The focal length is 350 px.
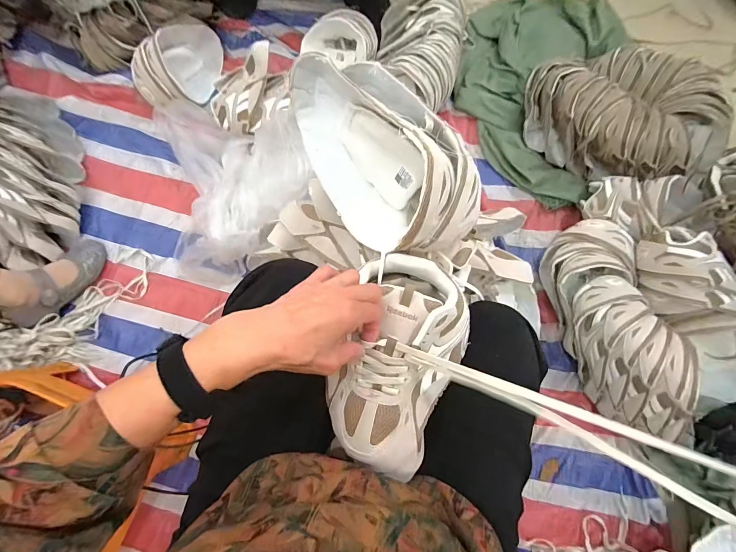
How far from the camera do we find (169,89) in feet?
2.921

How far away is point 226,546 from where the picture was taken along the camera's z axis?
19.3cm

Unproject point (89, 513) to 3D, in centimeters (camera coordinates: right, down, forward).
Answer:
(-19.2, 16.4, 23.9)

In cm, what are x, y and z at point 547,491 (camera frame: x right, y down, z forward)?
(38.9, 46.7, 75.3)

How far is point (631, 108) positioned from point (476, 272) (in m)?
0.566

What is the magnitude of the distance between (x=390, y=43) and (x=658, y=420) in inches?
42.90

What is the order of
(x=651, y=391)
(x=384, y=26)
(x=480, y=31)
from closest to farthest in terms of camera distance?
(x=651, y=391) → (x=384, y=26) → (x=480, y=31)

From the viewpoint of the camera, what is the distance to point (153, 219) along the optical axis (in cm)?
89.0

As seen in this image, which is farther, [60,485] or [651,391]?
[651,391]

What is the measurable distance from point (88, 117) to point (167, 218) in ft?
1.181

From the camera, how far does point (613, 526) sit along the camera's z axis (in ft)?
2.398

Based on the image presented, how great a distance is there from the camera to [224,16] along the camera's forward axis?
1047mm

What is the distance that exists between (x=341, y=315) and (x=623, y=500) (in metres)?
0.840

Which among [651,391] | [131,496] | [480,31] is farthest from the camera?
[480,31]

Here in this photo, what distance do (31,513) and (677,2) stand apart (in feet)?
6.331

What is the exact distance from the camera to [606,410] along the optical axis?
736 millimetres

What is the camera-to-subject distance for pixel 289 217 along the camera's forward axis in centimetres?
52.6

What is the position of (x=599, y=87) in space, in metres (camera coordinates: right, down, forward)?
(0.539, -0.440, 0.810)

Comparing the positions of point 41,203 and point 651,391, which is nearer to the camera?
point 651,391

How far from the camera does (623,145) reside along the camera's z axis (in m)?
0.801

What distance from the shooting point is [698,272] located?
2.161 ft

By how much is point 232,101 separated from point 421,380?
2.672ft
